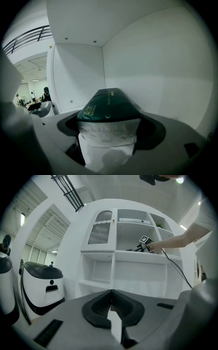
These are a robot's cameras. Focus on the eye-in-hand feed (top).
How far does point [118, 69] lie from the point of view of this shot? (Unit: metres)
0.185 metres
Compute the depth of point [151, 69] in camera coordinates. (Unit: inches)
3.9 inches
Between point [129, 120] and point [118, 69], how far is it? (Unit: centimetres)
16.6 centimetres
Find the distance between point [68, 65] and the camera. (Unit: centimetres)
17.2 centimetres
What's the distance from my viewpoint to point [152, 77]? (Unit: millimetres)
100 millimetres
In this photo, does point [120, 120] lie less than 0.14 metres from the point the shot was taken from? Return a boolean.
true
